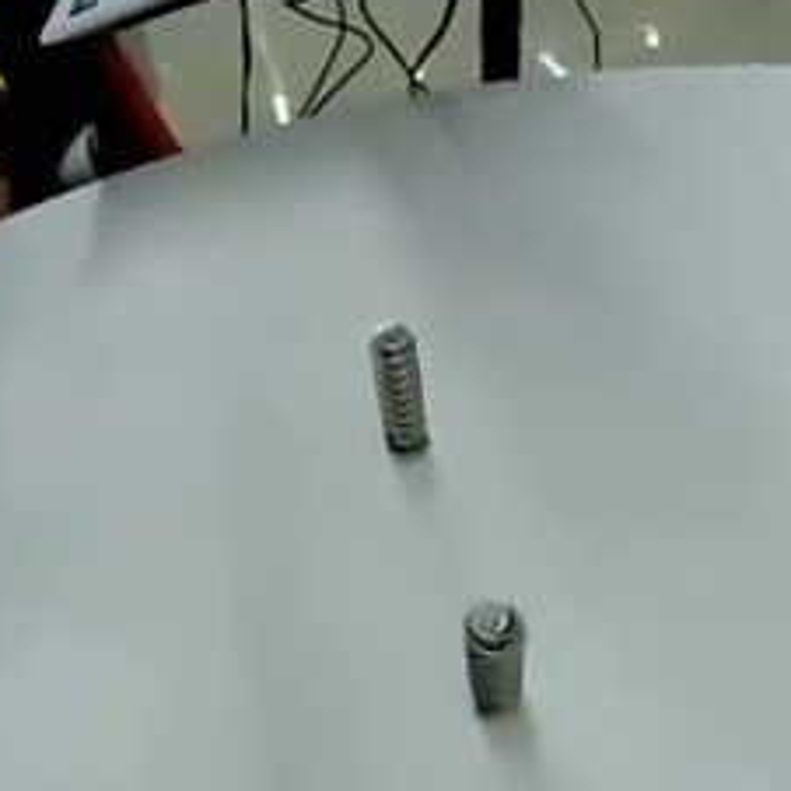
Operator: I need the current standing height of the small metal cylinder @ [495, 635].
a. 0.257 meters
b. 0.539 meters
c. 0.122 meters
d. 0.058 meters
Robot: d
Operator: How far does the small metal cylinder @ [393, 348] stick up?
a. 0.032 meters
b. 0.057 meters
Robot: b
